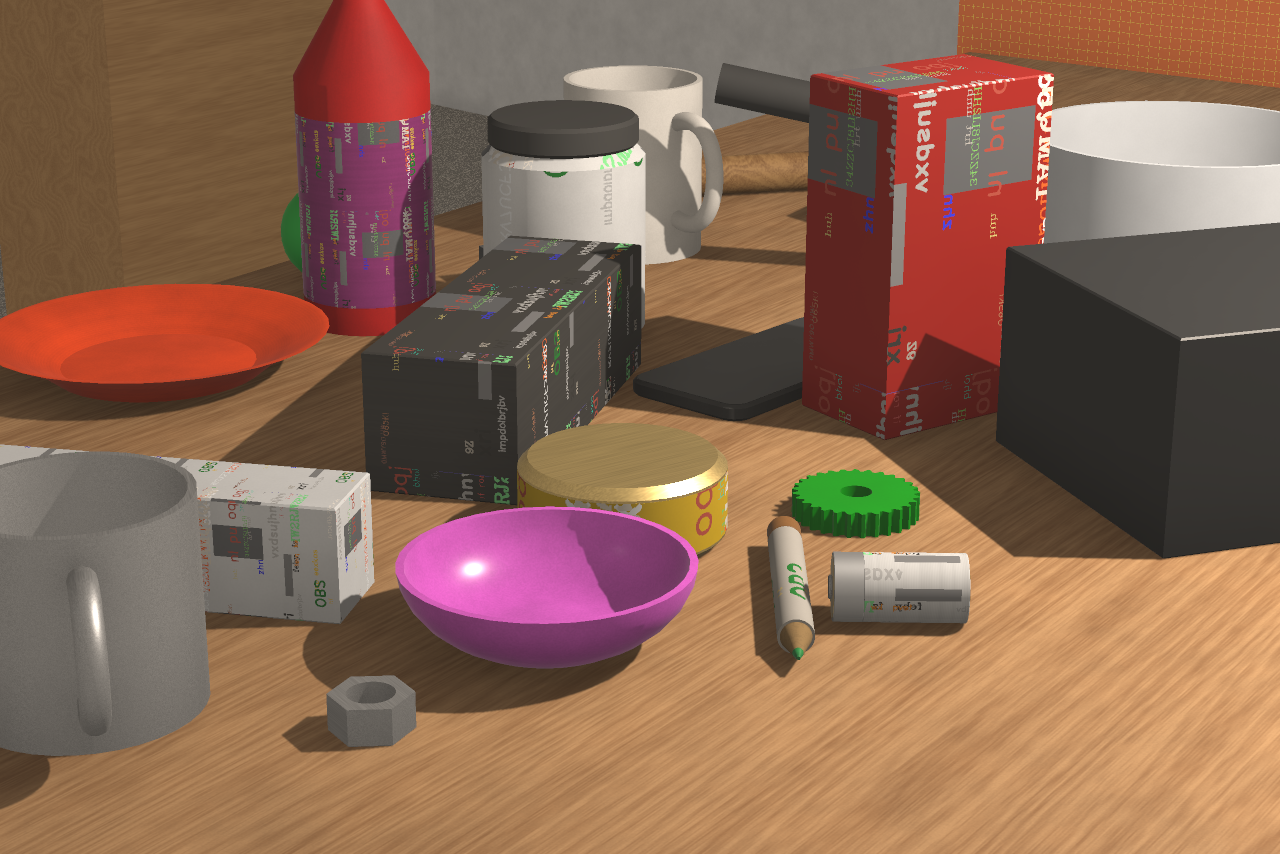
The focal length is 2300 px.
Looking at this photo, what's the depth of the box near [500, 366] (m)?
Approximately 0.951 m.
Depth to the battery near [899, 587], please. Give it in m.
Approximately 0.843 m.
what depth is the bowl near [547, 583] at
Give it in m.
Approximately 0.875 m.
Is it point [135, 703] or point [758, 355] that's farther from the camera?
Point [758, 355].
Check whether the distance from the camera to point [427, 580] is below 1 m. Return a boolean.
True
